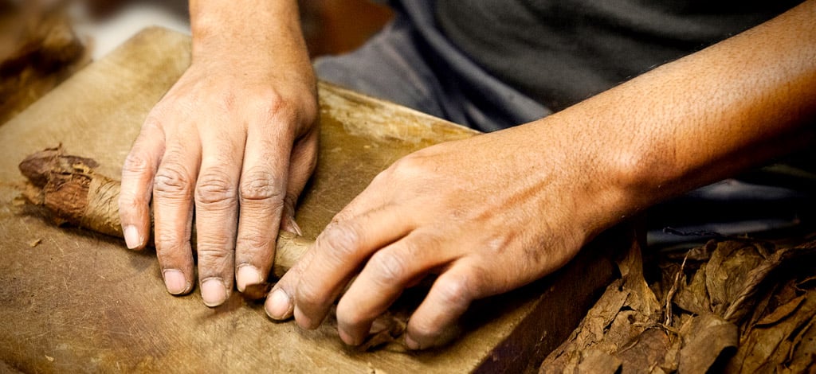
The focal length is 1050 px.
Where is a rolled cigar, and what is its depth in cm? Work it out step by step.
Position in the image: (103, 197)
Endpoints: (20, 170), (299, 259)
Size in the image = √((299 - 20)² + (259 - 170)²) = 293 px
Real size ≈ 16.5 cm
Depth = focal length × real size / size in the image = 1050 × 16.5 / 293 = 59.1 cm
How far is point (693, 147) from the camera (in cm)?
52.8
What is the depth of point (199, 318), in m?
0.55
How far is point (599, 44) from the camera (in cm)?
64.9
